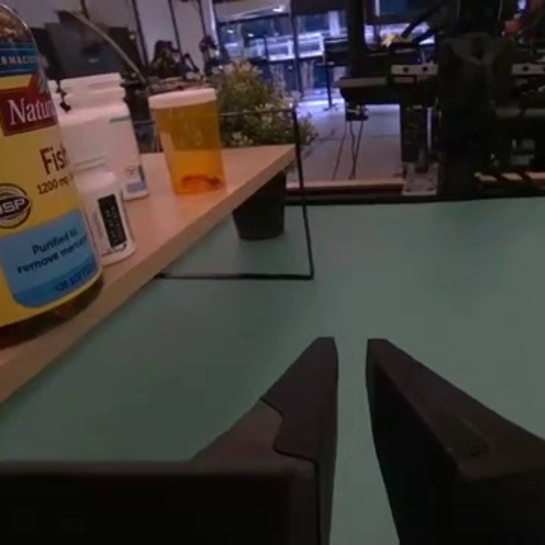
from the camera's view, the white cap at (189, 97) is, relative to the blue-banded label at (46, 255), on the right.
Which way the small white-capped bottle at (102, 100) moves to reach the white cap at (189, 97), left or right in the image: right.
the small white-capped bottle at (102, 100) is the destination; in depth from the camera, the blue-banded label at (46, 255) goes farther
